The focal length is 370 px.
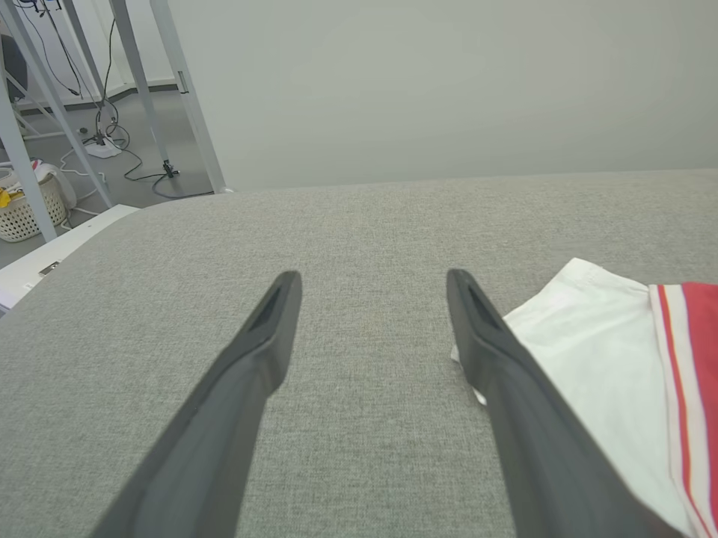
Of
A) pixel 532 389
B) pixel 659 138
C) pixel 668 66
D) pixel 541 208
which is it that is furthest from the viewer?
pixel 659 138

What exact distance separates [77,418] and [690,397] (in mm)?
310

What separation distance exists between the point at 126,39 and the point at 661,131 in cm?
139.2

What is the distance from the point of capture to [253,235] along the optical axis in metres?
0.32

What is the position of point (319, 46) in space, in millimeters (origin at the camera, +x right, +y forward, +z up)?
(-56, 504, 317)

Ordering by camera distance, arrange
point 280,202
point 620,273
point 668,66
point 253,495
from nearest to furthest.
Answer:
point 253,495 → point 620,273 → point 280,202 → point 668,66

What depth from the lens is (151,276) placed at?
28.5 centimetres

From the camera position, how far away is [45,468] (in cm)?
17.2

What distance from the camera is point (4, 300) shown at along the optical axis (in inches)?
22.25

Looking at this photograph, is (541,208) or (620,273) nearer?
(620,273)

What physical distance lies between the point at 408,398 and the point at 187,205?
12.88 inches

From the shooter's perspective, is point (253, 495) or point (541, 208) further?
point (541, 208)

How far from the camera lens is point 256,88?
0.55 metres

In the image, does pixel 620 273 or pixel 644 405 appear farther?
pixel 620 273

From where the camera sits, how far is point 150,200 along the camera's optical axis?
1.17 m

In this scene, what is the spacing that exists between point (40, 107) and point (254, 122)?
87.11 inches

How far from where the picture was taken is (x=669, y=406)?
0.17 m

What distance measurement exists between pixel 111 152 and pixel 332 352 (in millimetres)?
1751

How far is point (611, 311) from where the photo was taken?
0.21 meters

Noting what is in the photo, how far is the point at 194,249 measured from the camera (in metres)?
0.31

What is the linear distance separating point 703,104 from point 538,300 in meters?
0.53

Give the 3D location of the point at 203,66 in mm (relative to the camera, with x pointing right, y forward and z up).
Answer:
(-237, 535, 307)

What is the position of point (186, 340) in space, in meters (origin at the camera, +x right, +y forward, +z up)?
(-0.107, 0.227, -0.044)
